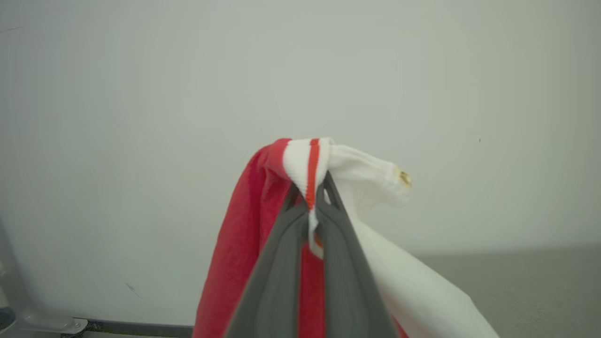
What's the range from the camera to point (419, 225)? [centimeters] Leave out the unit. 54.7
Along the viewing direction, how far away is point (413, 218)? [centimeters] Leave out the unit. 54.1
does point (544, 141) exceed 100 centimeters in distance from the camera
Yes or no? No.
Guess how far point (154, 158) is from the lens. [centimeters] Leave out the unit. 52.6
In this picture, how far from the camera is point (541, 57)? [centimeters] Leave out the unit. 42.0
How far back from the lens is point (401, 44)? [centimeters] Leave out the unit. 42.8
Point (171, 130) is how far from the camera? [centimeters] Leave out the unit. 50.3
